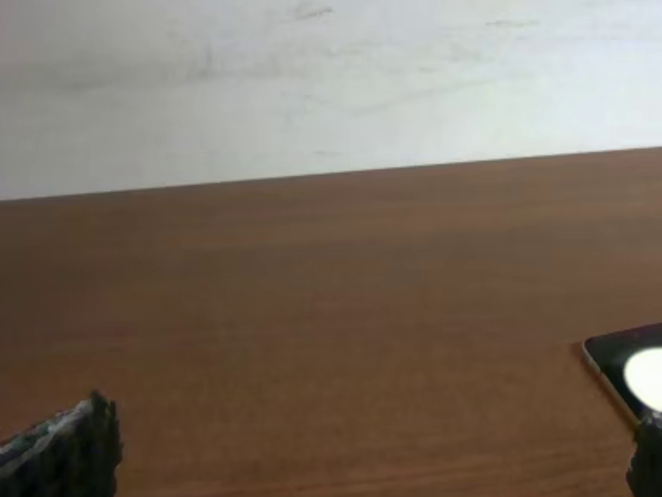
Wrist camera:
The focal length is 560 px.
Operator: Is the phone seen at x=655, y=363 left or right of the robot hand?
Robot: Confirmed: right.
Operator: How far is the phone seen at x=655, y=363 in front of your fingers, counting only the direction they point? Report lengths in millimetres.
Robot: 198 mm or so.
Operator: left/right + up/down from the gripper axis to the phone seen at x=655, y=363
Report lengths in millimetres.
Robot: Go 162 mm right and 140 mm down.
